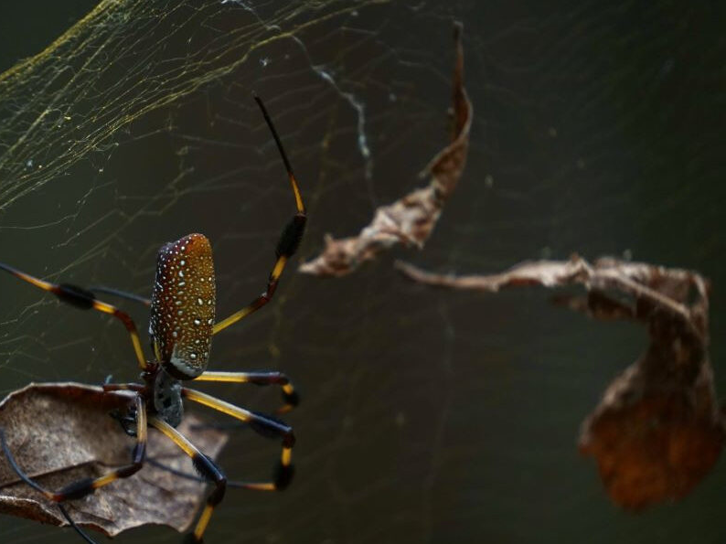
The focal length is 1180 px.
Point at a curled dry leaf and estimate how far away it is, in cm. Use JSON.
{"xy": [414, 205], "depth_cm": 21.4}
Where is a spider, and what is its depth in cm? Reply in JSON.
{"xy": [176, 369], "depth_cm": 19.7}
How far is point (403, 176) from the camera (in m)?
0.28
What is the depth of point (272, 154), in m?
0.25
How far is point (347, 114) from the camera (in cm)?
26.7
